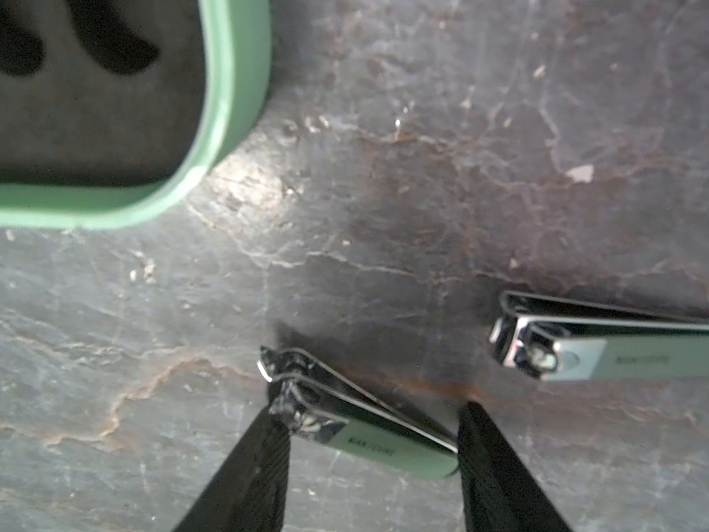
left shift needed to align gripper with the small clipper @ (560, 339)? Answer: No.
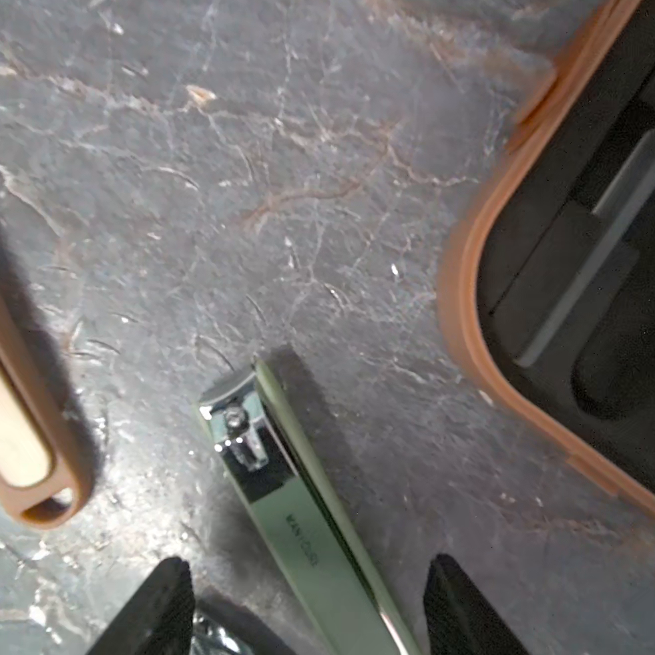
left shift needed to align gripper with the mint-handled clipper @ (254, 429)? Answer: Yes.
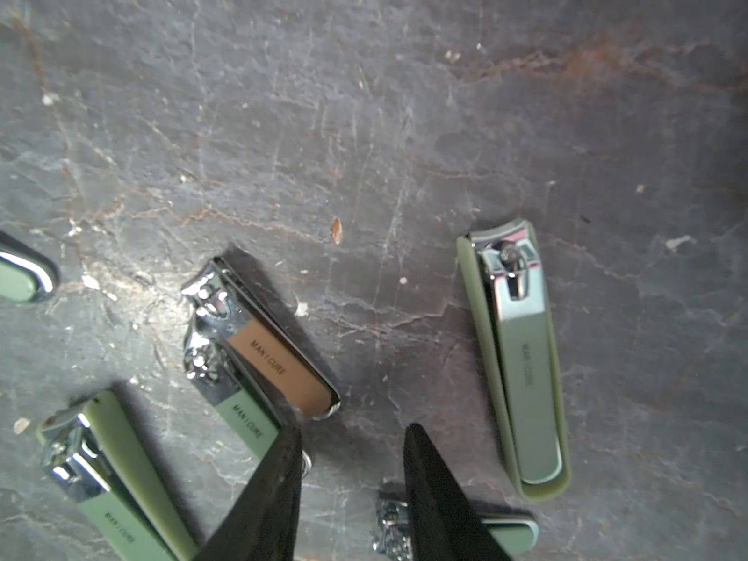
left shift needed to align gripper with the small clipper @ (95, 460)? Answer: Yes.
